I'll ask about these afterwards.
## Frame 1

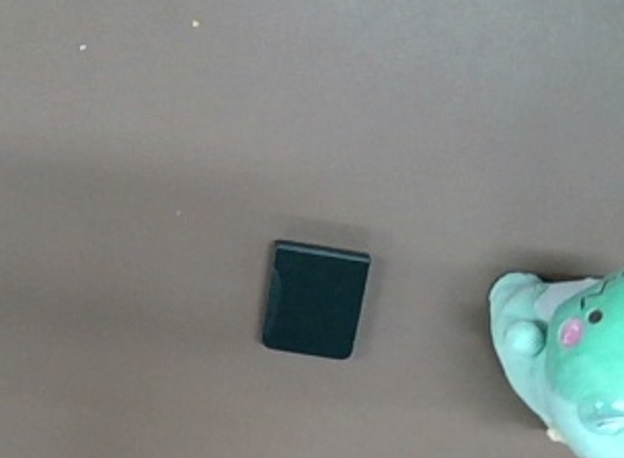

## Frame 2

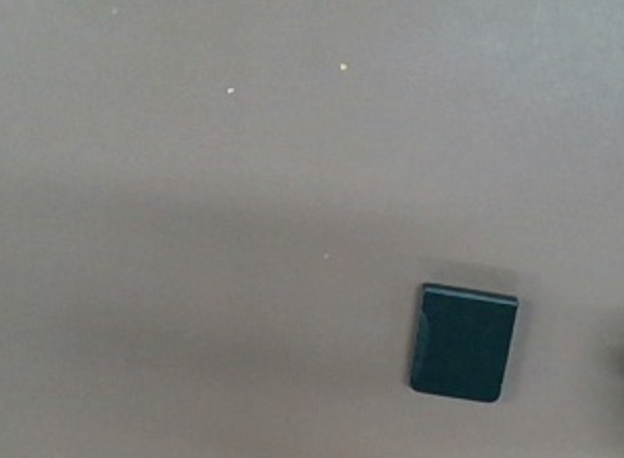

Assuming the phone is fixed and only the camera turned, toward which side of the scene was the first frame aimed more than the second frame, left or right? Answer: Right.
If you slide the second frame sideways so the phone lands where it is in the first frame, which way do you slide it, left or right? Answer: Left.
